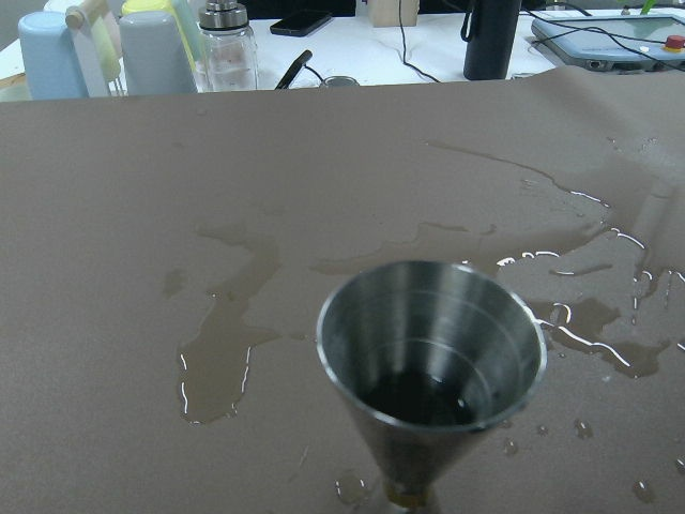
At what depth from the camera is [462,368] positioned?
0.421ft

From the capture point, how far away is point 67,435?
0.21 metres

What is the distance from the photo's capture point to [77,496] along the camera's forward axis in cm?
19.4

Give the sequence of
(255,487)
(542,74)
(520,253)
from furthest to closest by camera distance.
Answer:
1. (542,74)
2. (520,253)
3. (255,487)

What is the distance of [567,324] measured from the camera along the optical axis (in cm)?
26.3

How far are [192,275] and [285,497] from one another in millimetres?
146

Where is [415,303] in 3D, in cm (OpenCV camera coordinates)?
(1.9, 1.1, 12.8)

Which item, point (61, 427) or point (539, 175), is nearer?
point (61, 427)

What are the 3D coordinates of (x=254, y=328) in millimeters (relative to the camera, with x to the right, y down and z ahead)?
(-47, 36, 262)

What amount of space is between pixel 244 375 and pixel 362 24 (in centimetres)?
101.0

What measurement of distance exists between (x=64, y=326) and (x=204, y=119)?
0.840ft

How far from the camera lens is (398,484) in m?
0.14

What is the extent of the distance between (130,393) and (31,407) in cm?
4.3

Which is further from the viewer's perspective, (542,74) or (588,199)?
(542,74)

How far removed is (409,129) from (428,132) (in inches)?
0.69

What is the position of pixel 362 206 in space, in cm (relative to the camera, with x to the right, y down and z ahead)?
(1.4, -3.8, 34.9)

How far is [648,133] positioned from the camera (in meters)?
0.43

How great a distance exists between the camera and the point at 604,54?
32.77 inches

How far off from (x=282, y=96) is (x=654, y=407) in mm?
410

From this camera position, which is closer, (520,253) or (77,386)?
(77,386)

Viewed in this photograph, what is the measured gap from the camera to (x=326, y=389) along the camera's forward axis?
0.762ft

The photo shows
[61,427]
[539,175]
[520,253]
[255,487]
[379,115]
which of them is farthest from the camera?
[379,115]

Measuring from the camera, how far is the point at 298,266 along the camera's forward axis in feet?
0.98
